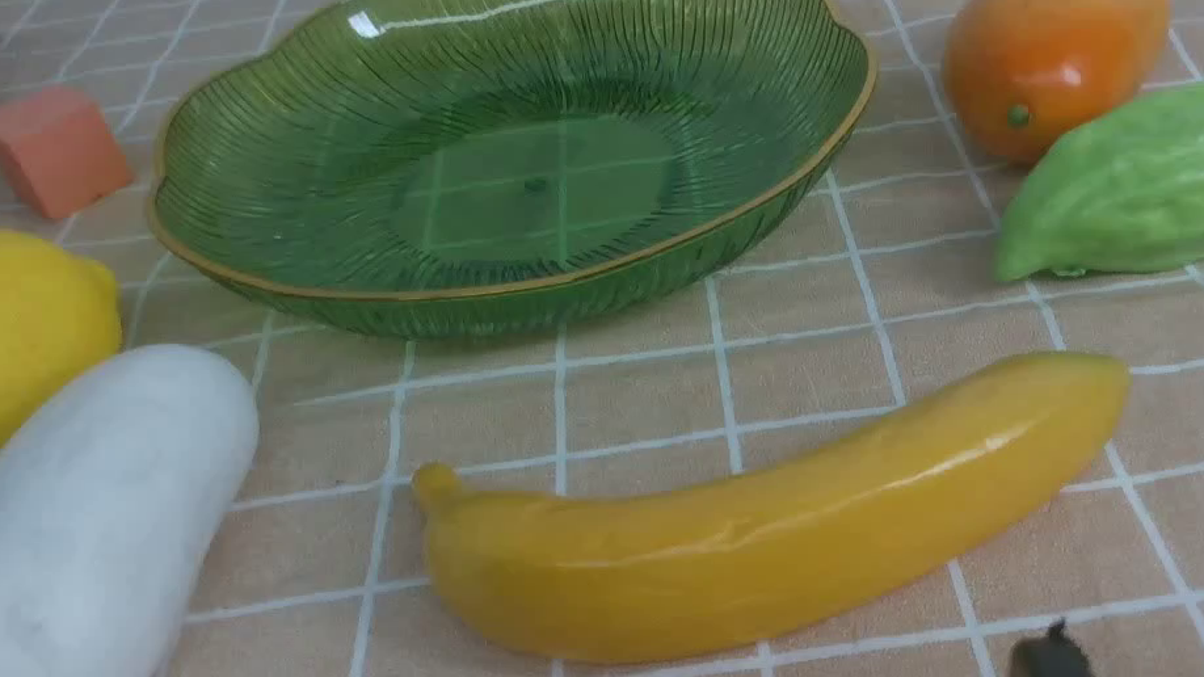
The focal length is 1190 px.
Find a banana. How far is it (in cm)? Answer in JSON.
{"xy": [760, 522], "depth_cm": 25.6}
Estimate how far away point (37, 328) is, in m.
0.334
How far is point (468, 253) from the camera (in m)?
0.412
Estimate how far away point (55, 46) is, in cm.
59.9
